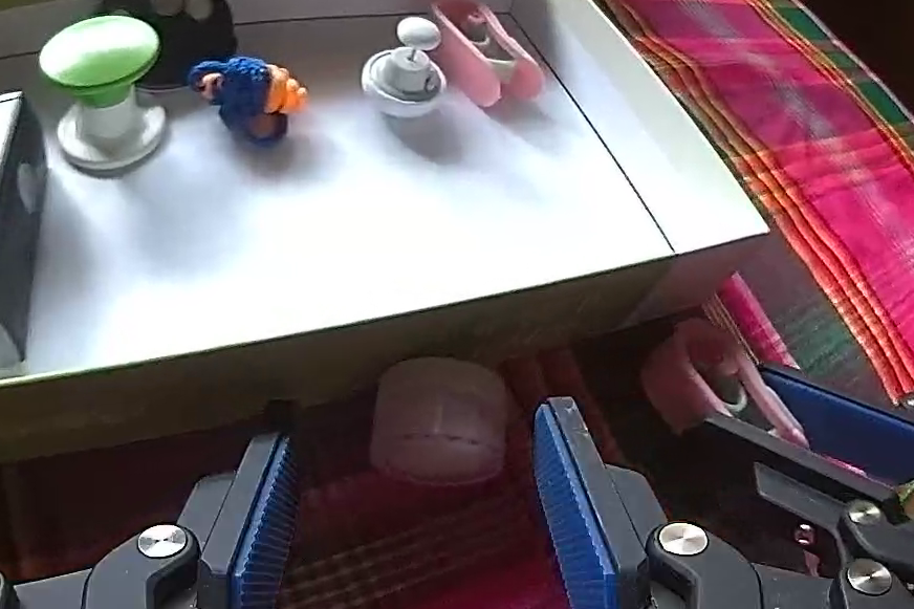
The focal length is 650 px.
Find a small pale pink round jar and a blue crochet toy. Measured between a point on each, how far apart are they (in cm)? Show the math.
Small pale pink round jar: at (441, 415), depth ~ 11.8 cm
Blue crochet toy: at (253, 94), depth ~ 17.3 cm
Difference across the image ~ 9.0 cm
Depth difference = 17.3 - 11.8 = 5.5 cm
Straight-line distance = sqrt(difference across the image**2 + depth difference**2) = sqrt(9.0**2 + 5.5**2) = 10.5 cm
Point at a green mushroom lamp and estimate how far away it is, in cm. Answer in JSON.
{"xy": [103, 89], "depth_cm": 14.4}
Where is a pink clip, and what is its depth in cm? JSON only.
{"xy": [488, 50], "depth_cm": 21.2}
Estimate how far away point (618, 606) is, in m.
0.069
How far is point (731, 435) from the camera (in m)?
0.126
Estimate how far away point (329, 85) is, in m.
0.201
